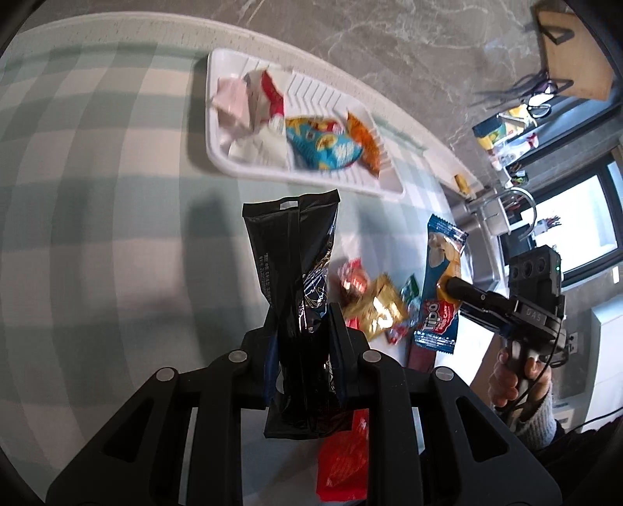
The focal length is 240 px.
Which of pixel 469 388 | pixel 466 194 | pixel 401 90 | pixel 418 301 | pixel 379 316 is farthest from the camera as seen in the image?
pixel 466 194

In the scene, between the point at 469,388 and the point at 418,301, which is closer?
the point at 469,388

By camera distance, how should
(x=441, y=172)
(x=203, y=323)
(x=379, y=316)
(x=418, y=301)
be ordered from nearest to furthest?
1. (x=203, y=323)
2. (x=379, y=316)
3. (x=418, y=301)
4. (x=441, y=172)

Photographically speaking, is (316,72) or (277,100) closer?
(277,100)

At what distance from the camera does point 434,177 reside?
1.760 feet

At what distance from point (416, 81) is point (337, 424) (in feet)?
1.628

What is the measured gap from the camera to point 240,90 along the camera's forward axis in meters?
0.205

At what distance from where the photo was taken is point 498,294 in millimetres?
168

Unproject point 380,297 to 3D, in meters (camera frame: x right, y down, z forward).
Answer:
(0.063, 0.039, 0.191)

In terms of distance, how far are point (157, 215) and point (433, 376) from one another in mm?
184

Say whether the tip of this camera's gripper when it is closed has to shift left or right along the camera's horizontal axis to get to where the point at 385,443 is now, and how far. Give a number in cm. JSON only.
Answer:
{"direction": "right", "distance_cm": 2.0}

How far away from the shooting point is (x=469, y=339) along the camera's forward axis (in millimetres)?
410

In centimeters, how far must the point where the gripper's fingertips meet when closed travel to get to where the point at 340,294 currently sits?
10.1

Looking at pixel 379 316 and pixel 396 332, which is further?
pixel 396 332

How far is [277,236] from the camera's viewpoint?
11.4cm

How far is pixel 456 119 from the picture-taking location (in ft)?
1.456

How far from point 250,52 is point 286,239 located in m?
0.277

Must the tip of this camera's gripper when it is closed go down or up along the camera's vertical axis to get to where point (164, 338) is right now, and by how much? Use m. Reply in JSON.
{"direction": "down", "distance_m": 0.021}

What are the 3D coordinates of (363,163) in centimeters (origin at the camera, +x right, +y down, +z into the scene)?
(8.8, -12.9, 33.3)

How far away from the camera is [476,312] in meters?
0.213

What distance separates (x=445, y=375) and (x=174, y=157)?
0.221 m

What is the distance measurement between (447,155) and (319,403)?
29.58 inches

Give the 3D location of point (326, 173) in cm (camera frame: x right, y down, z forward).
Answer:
(2.5, -8.9, 26.7)

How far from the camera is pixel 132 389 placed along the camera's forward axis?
0.338ft

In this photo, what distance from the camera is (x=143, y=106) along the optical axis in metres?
0.158

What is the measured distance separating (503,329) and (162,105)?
439 mm

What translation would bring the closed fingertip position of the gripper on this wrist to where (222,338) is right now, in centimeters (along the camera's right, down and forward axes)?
(-5.6, 2.6, 2.1)
